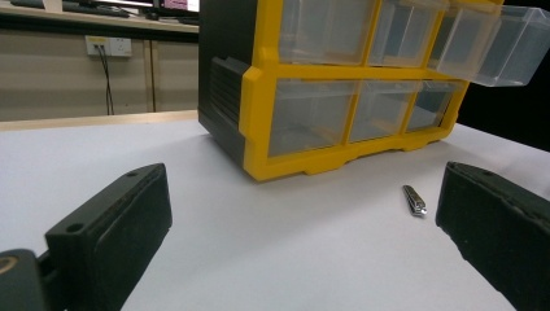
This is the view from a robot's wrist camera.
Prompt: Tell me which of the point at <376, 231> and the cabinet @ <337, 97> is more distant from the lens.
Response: cabinet @ <337, 97>

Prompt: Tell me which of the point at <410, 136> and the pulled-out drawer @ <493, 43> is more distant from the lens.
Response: point at <410, 136>

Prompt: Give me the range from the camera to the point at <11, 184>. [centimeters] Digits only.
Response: 24

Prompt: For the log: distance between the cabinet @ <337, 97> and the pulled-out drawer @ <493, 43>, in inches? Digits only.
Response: 8

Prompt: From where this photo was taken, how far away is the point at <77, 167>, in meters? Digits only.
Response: 0.28

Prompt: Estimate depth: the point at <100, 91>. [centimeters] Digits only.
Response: 121

